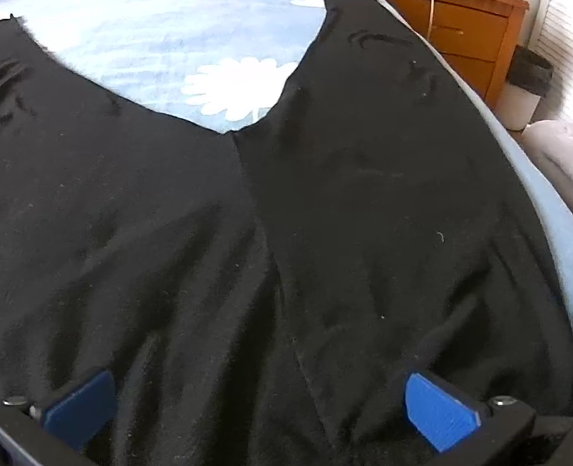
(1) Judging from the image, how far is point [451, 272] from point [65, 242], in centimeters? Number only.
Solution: 23.5
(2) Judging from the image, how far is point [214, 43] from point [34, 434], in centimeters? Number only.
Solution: 50.0
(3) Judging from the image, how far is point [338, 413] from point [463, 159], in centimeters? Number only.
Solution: 25.2
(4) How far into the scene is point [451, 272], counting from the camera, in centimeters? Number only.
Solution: 25.9
